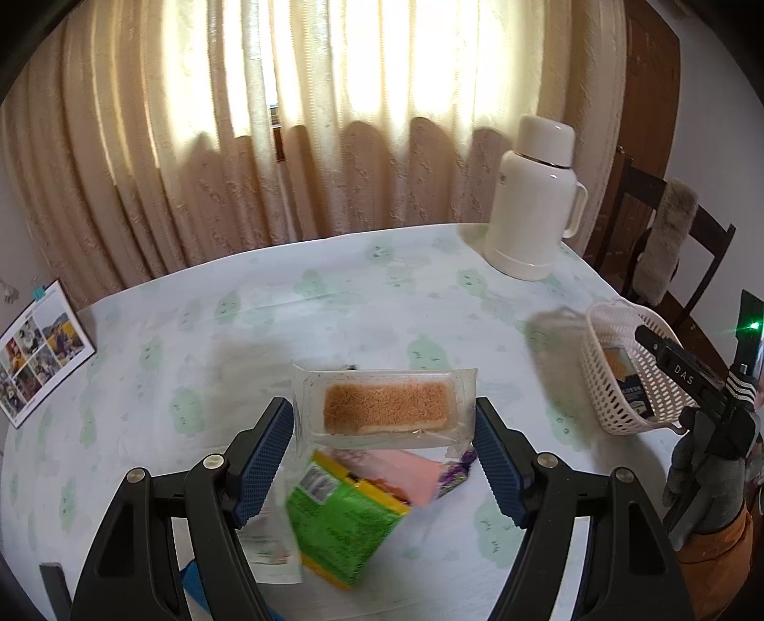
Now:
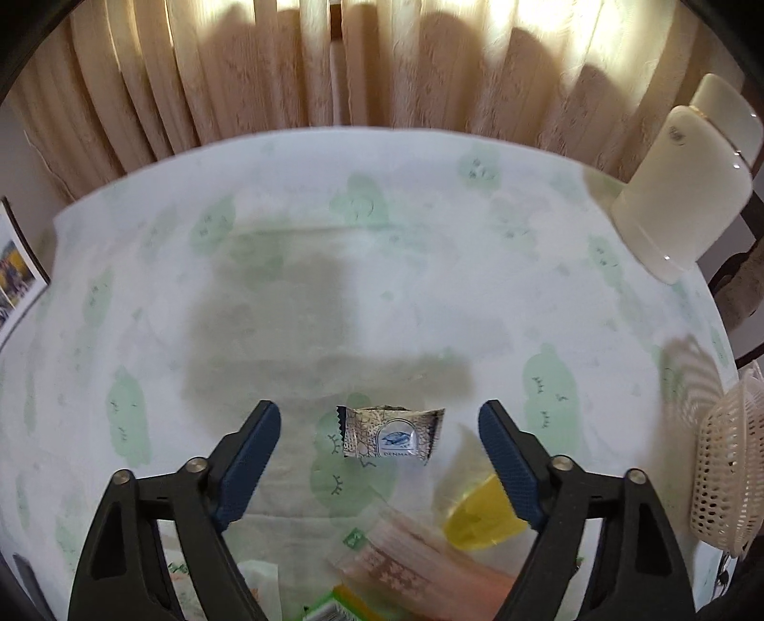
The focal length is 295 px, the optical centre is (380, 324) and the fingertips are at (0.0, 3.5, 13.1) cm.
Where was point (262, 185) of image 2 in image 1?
[253, 282]
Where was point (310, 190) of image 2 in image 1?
[282, 283]
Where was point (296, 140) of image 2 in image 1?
[270, 253]
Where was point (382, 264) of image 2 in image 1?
[325, 314]
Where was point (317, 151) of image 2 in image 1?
[284, 259]
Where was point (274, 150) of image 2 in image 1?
[258, 261]
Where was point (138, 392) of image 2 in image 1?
[195, 396]
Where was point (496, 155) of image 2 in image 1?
[390, 239]
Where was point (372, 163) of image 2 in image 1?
[316, 262]
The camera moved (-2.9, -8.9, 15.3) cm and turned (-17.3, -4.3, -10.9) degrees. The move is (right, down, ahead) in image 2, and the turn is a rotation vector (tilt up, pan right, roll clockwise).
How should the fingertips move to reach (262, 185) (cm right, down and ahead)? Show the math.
Match in image 1: (253, 282)
Lens distortion: too large to triangulate
Depth ≈ 22.0 cm
Right of the camera ≈ -10.2 cm
Down from the camera ≈ -12.0 cm
Offset = (right, down, depth) − fingertips = (-10.2, -12.0, 22.0) − (0.0, 3.5, 13.1) = (-10.2, -15.5, 8.9) cm
Between the fingers? no
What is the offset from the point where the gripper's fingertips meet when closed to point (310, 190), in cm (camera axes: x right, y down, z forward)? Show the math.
Match in image 1: (282, 283)
Lens distortion: too large to triangulate
Depth ≈ 22.1 cm
Right of the camera ≈ -5.9 cm
Down from the camera ≈ -11.1 cm
Offset = (right, down, depth) − fingertips = (-5.9, -11.1, 22.1) − (0.0, 3.5, 13.1) = (-5.9, -14.6, 9.0) cm
Between the fingers? no
